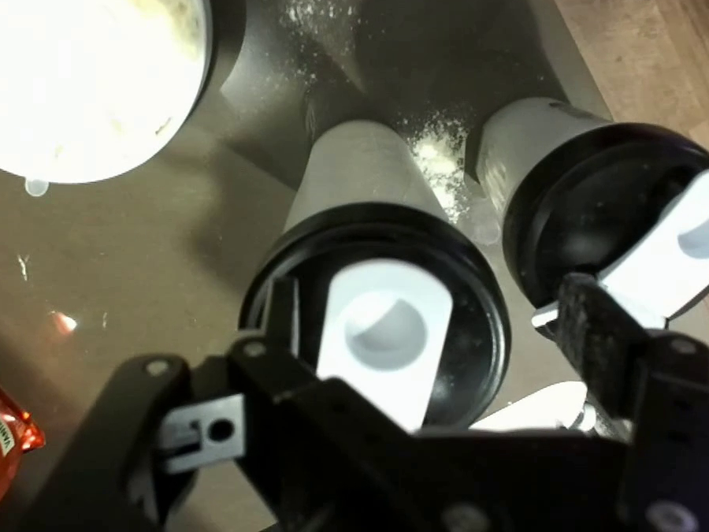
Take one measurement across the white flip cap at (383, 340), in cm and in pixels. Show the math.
Actual size ~ 3.5 cm
Edges: (323, 325), (441, 355)
Size in the image = sqrt((441 - 323)**2 + (355 - 325)**2) = 122 px
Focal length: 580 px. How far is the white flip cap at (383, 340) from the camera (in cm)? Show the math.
Distance from the camera = focal length * actual size / size in the image = 580 * 3.5 / 122 = 16.6 cm
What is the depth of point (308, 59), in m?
0.349
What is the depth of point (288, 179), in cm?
38.1
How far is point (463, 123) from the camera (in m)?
0.364
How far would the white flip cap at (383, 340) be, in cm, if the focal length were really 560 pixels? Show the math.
Distance from the camera = focal length * actual size / size in the image = 560 * 3.5 / 122 = 16.1 cm
